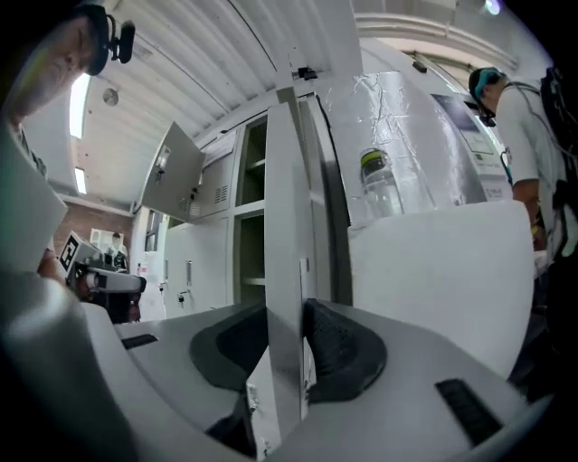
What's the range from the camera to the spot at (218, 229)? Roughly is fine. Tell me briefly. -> Approximately 18 inches.
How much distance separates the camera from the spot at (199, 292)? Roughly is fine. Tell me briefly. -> 18 inches.
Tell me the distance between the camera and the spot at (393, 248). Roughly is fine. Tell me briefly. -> I'd estimate 8 inches.
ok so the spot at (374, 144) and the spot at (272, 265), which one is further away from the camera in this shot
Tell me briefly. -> The spot at (374, 144).
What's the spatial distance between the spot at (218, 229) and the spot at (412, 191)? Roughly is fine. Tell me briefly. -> My estimate is 23 inches.
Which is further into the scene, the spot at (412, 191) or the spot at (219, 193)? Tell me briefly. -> My answer is the spot at (219, 193).
